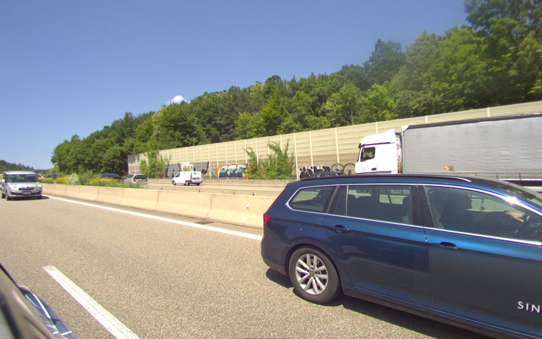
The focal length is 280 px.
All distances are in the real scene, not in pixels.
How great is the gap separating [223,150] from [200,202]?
30644 mm

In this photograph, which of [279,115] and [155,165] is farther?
[155,165]

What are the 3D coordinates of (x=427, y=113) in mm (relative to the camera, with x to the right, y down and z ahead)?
(14448, -4804, 25278)

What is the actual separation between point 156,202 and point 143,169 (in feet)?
166

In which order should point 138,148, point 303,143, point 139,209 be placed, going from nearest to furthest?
1. point 139,209
2. point 303,143
3. point 138,148

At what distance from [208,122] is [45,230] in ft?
222

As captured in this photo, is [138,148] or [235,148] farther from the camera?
[138,148]

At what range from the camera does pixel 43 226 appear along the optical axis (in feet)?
27.6

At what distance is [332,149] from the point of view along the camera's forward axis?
28292 millimetres

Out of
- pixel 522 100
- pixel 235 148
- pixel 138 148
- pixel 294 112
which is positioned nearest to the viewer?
pixel 522 100

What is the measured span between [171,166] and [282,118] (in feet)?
68.6

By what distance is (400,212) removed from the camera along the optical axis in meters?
3.81

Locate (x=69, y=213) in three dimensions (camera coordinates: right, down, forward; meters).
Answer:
(-8.05, 1.77, 11.51)

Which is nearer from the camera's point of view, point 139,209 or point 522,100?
point 139,209

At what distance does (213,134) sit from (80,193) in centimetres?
5039

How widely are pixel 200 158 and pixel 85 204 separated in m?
28.9

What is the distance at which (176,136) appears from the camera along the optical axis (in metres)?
54.2

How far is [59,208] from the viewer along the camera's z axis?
13.1 meters

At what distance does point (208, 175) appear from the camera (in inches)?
1431

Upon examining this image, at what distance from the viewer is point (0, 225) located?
876 cm

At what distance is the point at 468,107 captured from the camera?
85.2 feet

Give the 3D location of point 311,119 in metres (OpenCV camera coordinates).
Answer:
(6.80, -7.34, 43.04)

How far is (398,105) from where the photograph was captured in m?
26.2
